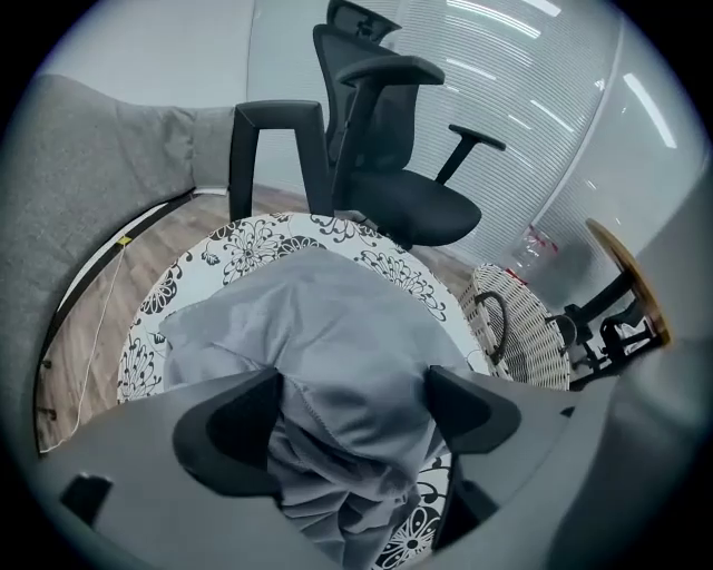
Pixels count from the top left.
1. In terms of distance from the camera, does the surface at (446, 151) exceed the surface at (280, 174)? Answer yes or no.
No
2. I'm wondering how far the surface at (410, 192) is from the surface at (467, 193). Use millimeters.
681 millimetres
3. Estimate depth: the surface at (312, 172). Use millimeters.
201 millimetres
4. Determine whether the surface at (294, 251) is positioned at a distance of less than 120 millimetres from the camera. Answer yes or no.
No
5. depth from camera for the surface at (410, 192)
Use millimeters.
453 millimetres
6. How far is the surface at (361, 177) from where the picture was taken in millimeters?
460 millimetres
7. What depth would a depth sensor at the camera report for the surface at (467, 193) in millimeters?
824 millimetres
8. dist the surface at (312, 172) to the surface at (361, 177) in millimeters?
323 millimetres
